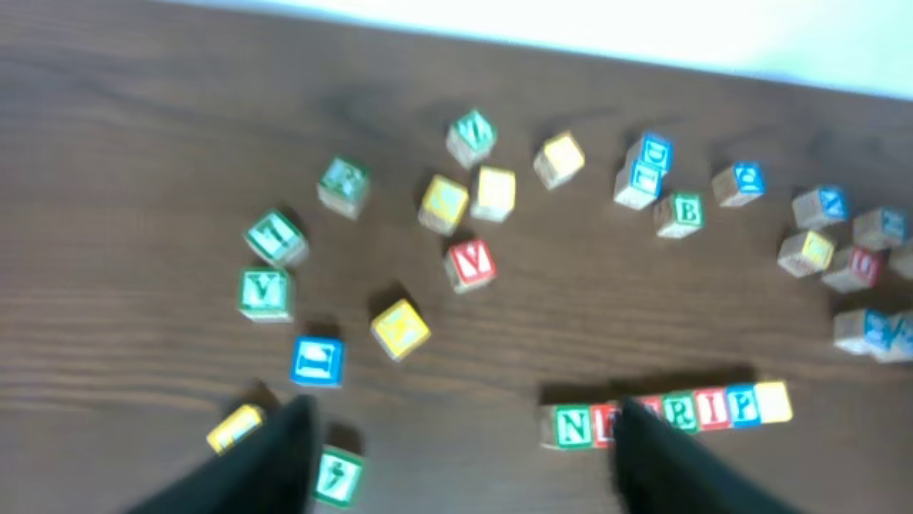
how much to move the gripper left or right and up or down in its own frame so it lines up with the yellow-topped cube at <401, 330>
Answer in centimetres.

left: 4.1cm; down: 12.1cm

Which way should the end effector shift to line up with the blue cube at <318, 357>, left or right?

left

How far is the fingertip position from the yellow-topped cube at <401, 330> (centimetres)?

24.0cm

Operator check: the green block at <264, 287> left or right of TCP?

left

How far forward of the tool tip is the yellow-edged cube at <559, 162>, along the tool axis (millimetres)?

331mm

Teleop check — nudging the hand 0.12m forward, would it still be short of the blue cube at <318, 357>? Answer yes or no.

yes

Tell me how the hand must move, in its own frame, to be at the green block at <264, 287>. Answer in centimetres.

left: 13.4cm; down: 8.7cm; forward: 20.6cm

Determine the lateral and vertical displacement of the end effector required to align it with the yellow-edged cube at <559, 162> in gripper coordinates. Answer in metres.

right: 0.088m; down: 0.032m

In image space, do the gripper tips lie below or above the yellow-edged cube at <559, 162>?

below

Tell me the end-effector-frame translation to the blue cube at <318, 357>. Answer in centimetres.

left: 9.5cm; down: 12.7cm; forward: 18.1cm

